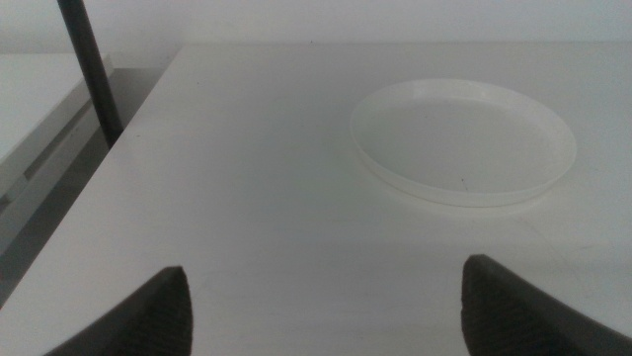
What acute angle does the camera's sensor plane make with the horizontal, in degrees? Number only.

52

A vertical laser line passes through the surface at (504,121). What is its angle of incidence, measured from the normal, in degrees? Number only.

2

